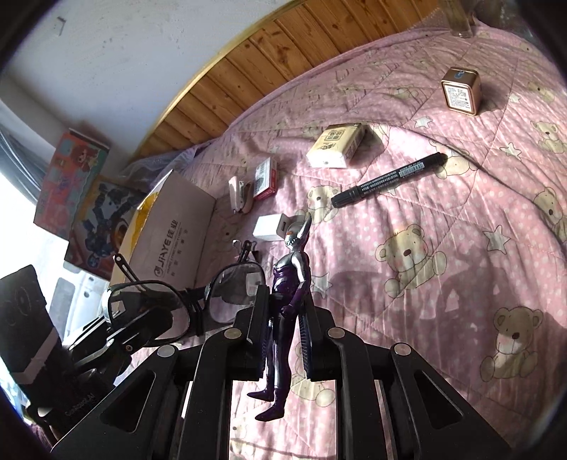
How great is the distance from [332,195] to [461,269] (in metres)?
0.167

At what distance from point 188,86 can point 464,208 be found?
30.52 inches

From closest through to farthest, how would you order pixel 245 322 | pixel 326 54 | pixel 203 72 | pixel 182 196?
pixel 245 322, pixel 182 196, pixel 326 54, pixel 203 72

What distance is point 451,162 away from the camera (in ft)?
0.531

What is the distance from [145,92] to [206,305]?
824 millimetres

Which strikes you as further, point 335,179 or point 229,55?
point 229,55

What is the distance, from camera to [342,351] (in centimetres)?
6.7

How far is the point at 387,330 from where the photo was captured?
0.147 m

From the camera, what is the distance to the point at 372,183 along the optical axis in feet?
0.684

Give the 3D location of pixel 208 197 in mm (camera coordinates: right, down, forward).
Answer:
(-152, -77, 440)

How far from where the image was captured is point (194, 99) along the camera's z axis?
1.970 feet

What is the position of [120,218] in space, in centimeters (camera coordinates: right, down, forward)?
(-72.9, -7.5, 79.7)

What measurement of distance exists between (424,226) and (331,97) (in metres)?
0.344

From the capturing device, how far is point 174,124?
693 mm

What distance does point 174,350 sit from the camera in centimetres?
6.5

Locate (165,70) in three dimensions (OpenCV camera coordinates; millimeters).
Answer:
(-381, -542, 494)

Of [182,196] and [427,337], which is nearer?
[427,337]

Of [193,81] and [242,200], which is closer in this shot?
[242,200]

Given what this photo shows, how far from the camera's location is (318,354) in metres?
0.072

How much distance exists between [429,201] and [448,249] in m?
0.052

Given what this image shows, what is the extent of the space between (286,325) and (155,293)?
0.322 ft

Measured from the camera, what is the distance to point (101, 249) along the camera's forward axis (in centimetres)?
72.2

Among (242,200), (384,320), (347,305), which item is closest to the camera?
(384,320)
